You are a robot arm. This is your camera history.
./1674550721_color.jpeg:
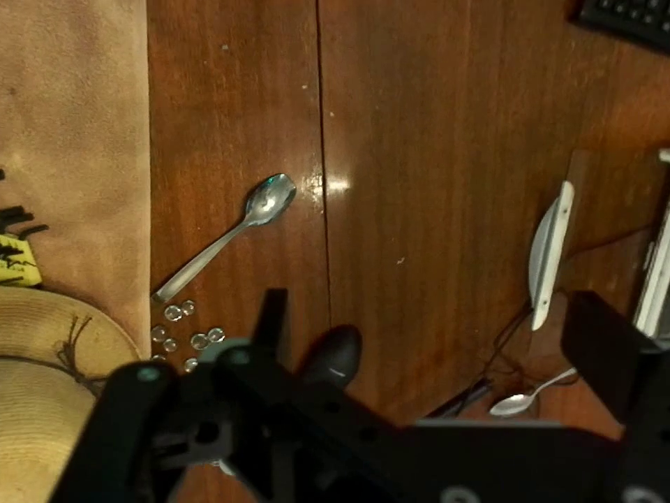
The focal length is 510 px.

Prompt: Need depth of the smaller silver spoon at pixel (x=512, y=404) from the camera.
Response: 722 millimeters

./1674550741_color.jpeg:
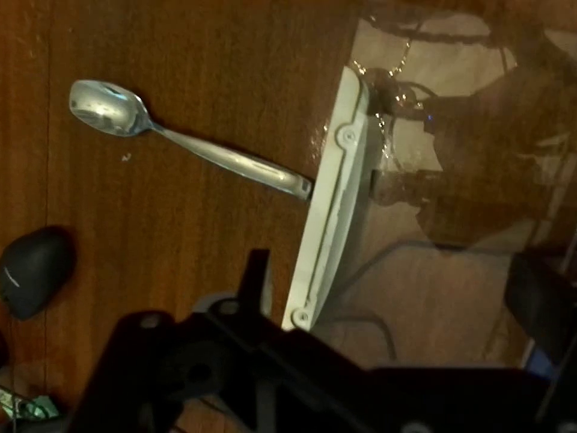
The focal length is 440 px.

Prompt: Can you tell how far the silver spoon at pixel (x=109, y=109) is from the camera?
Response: 338 millimeters

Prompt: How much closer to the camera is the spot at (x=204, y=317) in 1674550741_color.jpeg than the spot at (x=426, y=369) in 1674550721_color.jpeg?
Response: 566 millimeters

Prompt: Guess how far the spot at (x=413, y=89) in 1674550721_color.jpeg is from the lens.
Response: 552 millimeters

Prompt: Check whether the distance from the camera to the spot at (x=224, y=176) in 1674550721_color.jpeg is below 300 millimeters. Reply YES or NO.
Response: NO

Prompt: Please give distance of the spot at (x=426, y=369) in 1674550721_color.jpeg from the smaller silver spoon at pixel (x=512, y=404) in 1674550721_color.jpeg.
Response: 147 millimeters

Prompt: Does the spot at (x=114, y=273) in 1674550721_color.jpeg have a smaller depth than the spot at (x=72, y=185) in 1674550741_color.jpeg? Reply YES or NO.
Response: NO

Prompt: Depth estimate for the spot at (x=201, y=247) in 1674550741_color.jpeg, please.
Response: 355 millimeters

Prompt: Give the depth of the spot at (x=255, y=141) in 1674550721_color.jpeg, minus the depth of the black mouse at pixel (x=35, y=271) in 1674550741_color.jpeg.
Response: 136 millimeters

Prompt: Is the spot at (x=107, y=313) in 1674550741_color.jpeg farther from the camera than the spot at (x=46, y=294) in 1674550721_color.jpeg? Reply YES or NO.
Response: NO

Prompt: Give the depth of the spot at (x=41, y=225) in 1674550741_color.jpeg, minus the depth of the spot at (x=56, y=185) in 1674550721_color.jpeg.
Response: -84 millimeters

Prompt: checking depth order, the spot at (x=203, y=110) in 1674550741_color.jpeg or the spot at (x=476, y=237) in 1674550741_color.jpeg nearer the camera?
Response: the spot at (x=476, y=237) in 1674550741_color.jpeg

